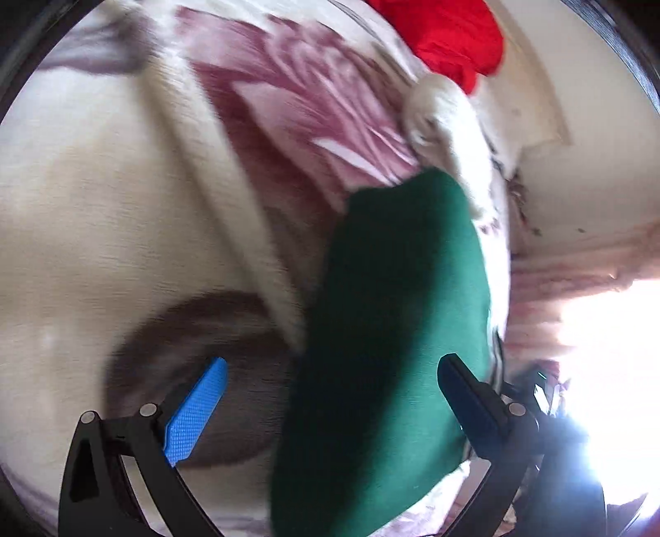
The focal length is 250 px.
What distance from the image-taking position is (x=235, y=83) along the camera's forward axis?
142 millimetres

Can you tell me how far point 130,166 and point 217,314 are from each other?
0.328 feet

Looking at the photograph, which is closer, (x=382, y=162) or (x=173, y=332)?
(x=173, y=332)

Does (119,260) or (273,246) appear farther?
(273,246)

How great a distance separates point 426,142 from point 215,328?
1.102 ft

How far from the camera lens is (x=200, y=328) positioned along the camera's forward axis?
12.4 centimetres

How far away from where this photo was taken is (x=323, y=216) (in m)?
0.190

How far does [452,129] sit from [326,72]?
172mm

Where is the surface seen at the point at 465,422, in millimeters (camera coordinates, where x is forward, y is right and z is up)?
(73, 50, -53)

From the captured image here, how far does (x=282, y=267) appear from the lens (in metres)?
0.162

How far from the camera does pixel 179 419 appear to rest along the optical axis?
61 mm

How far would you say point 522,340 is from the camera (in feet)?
3.575

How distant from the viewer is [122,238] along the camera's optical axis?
0.097 metres

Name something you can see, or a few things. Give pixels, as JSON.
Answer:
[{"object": "blanket", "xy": [103, 207]}]

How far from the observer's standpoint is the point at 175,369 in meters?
0.110

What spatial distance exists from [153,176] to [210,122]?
55 mm

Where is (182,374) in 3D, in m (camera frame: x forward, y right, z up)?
(0.112, -0.078, -0.050)

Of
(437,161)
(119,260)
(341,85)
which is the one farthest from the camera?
(437,161)
